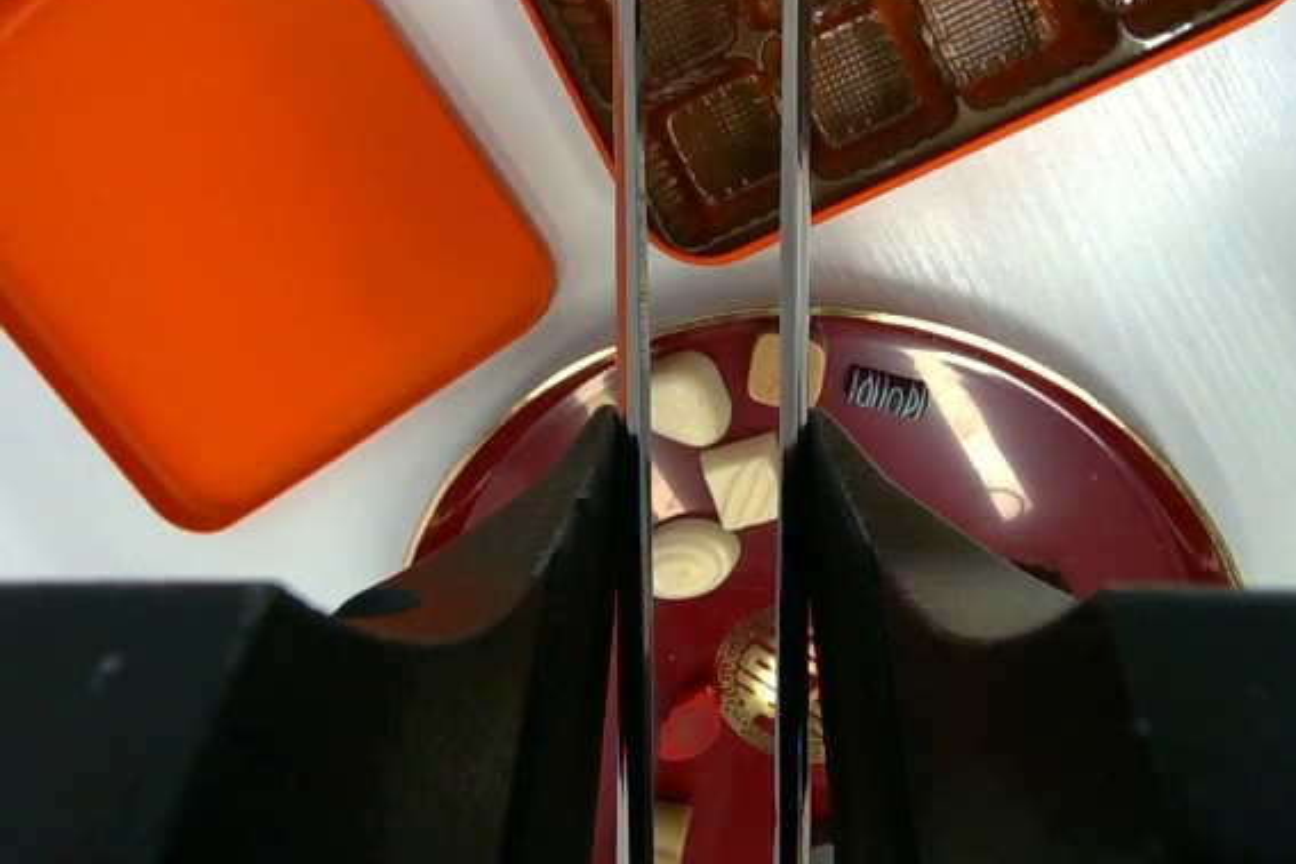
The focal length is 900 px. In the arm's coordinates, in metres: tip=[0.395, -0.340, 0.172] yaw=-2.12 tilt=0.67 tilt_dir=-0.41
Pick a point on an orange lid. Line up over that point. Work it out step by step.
Orange lid: at (261, 241)
Going straight down, the gripper lands at: (766, 276)
Gap right in the picture ≈ -0.178 m
Gap up in the picture ≈ 0.009 m
Picture right, in the arm's axes = (cos(yaw), sin(yaw)) = (cos(-2.12), sin(-2.12)) = (-0.522, -0.853)
Picture up, in the arm's axes = (-sin(yaw), cos(yaw)) = (0.853, -0.522)
Move = gap right × picture right + gap up × picture up = -0.178 × (-0.522, -0.853) + 0.009 × (0.853, -0.522) = (0.101, 0.147) m
Goal = tip + move = (0.395, -0.340) + (0.101, 0.147) = (0.496, -0.193) m
Length of the move = √(0.101² + 0.147²) = 0.178 m
Already lined up (within 0.02 m)? 0.178 ≥ 0.02, so no
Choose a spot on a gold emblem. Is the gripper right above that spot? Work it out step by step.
Gold emblem: at (748, 652)
Going straight down, the gripper lands at: (766, 276)
Gap right in the picture ≈ -0.005 m
Gap up in the picture ≈ -0.143 m
Picture right, in the arm's axes = (cos(yaw), sin(yaw)) = (cos(-2.12), sin(-2.12)) = (-0.522, -0.853)
Picture up, in the arm's axes = (-sin(yaw), cos(yaw)) = (0.853, -0.522)
Move = gap right × picture right + gap up × picture up = -0.005 × (-0.522, -0.853) + (-0.143) × (0.853, -0.522) = (-0.119, 0.079) m
Goal = tip + move = (0.395, -0.340) + (-0.119, 0.079) = (0.276, -0.261) m
Length of the move = √((-0.119)² + 0.079²) = 0.143 m
Lined up (within 0.02 m)? 0.143 ≥ 0.02, so no
